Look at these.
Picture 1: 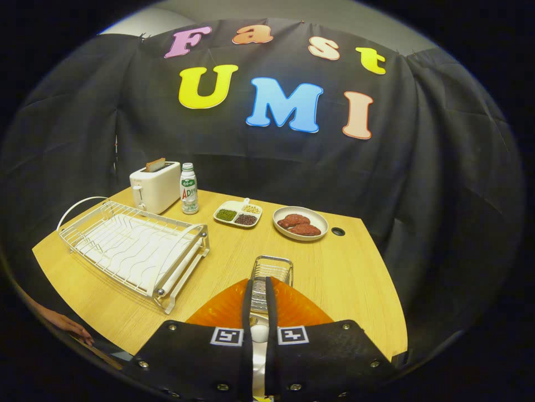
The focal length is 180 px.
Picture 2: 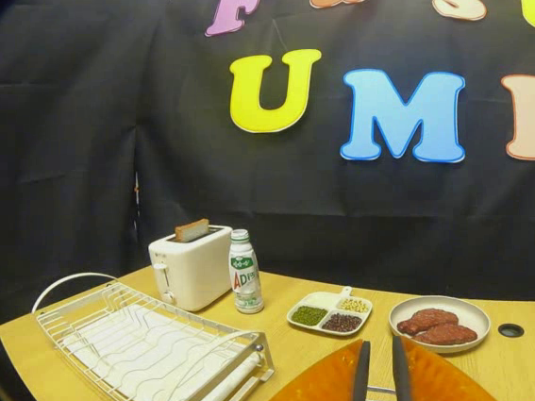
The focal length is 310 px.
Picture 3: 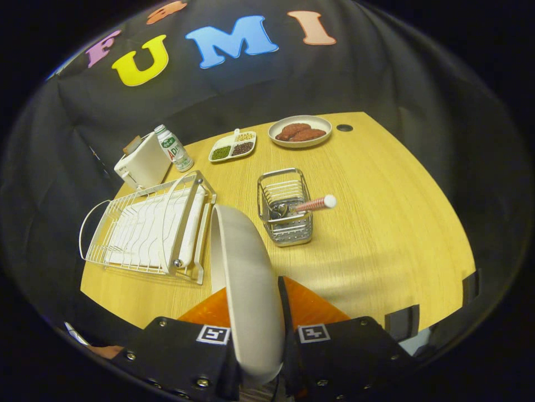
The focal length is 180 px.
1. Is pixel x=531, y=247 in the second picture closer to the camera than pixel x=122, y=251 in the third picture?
No
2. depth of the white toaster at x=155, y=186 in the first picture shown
51.5 cm
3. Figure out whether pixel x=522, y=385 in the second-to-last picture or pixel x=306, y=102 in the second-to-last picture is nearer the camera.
Pixel x=522, y=385 in the second-to-last picture
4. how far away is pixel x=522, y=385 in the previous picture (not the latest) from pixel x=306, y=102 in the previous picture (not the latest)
92.8 cm
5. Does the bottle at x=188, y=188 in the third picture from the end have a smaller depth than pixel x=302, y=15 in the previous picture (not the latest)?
Yes
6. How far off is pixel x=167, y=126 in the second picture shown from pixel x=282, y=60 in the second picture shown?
48.9 cm
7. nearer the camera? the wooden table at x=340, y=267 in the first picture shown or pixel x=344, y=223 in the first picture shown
The wooden table at x=340, y=267 in the first picture shown
